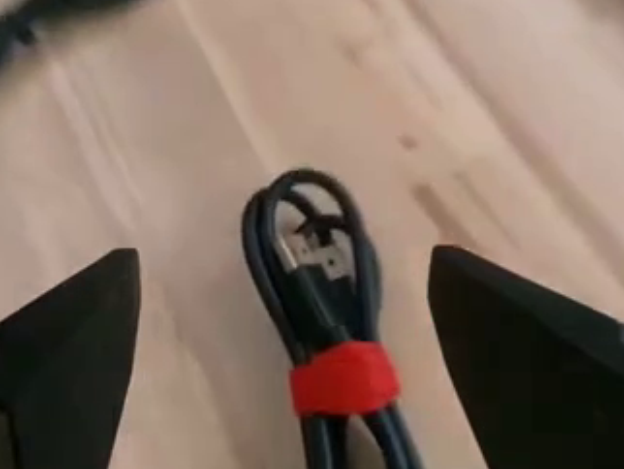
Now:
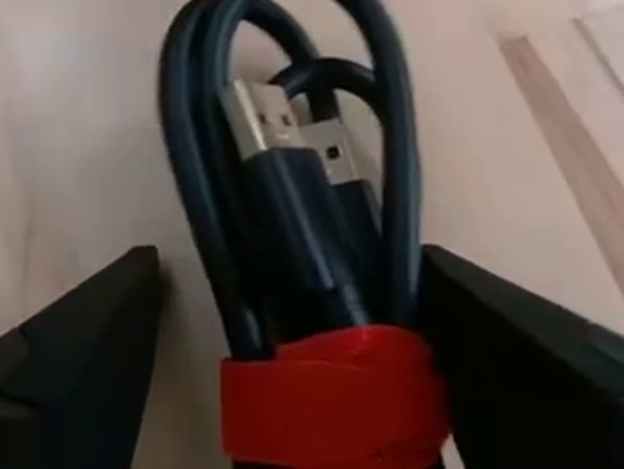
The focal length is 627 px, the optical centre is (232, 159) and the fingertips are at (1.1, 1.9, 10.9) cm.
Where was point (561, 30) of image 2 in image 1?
[446, 178]
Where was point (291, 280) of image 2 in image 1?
[314, 324]
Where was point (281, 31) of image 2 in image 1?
[294, 207]
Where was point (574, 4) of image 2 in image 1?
[451, 162]
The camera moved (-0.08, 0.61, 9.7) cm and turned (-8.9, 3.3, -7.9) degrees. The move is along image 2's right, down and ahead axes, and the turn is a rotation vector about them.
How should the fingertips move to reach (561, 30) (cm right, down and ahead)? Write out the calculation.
Match in image 1: (446, 178)
Lens distortion: small
Without the rotation = (446, 178) rotated by (8.9, -3.3, 7.9) degrees = (409, 108)
Shift in x = 409 - 561 = -152 px
Pixels from centre = 409 - 232 = 177 px
Depth = (focal length × move right - pixels from centre × move ahead) / shift = (627 × (-0.08) - 177 × 9.7) / (-152) = (-50.16 - 1716.9) / (-152) = -1767.06 / (-152) = 11.6 cm
Right of the camera = (x - centre x) × depth / focal length = (561 - 232) × 11.6 / 627 = 6.1 cm
Down from the camera = (y - centre y) × depth / focal length = (30 - 159) × 11.6 / 627 = -2.4 cm
Offset = (right, down, depth) - fingertips = (6.1, -2.4, 11.6) - (1.1, 1.9, 10.9) = (5.0, -4.3, 0.7) cm
Between the fingers? no
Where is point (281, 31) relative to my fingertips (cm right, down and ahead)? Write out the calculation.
Match in image 1: (294, 207)
Lens distortion: small
Without the rotation = (294, 207) rotated by (8.9, -3.3, 7.9) degrees = (257, 115)
Shift in y = 115 - 31 = 84 px
Pixels from centre = 115 - 159 = -44 px
Depth = (focal length × move down - pixels from centre × move ahead) / shift = (627 × 0.61 - (-44) × 9.7) / 84 = (382.47 - (-426.8)) / 84 = 809.27 / 84 = 9.6 cm
Right of the camera = (x - centre x) × depth / focal length = (281 - 232) × 9.6 / 627 = 0.8 cm
Down from the camera = (y - centre y) × depth / focal length = (31 - 159) × 9.6 / 627 = -2.0 cm
Offset = (right, down, depth) - fingertips = (0.8, -2.0, 9.6) - (1.1, 1.9, 10.9) = (-0.3, -3.9, -1.3) cm
Between the fingers? no
